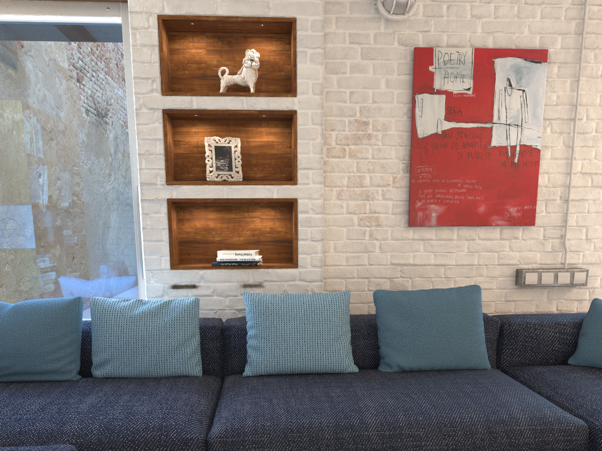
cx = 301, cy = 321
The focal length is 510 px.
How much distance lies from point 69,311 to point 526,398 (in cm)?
206

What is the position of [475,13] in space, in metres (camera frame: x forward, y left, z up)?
(2.78, -0.95, 1.67)

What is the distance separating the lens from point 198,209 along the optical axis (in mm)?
2864

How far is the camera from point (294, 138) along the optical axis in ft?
8.74

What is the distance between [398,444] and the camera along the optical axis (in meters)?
1.85

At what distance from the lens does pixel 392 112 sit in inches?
112

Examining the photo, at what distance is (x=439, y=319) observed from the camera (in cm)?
245

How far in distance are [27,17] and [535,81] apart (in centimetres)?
275

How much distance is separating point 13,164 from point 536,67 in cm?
294

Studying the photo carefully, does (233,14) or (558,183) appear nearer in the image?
(233,14)

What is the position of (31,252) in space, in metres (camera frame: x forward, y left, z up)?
(2.94, 1.55, 0.39)

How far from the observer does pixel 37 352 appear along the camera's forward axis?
2.33m

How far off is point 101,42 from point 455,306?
2339mm

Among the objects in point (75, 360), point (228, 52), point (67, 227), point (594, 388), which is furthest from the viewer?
point (67, 227)

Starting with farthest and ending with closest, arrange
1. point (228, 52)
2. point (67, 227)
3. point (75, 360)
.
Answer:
point (67, 227) → point (228, 52) → point (75, 360)

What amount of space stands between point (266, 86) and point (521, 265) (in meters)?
1.79

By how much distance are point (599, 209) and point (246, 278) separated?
2.11 meters

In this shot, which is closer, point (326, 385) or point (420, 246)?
point (326, 385)

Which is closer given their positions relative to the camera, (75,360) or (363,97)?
(75,360)

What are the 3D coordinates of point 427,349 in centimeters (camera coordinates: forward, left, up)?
(244, -60, -14)

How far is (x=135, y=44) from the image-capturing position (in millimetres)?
2533

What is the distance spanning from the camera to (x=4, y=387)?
227cm

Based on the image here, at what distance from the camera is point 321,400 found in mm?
2064
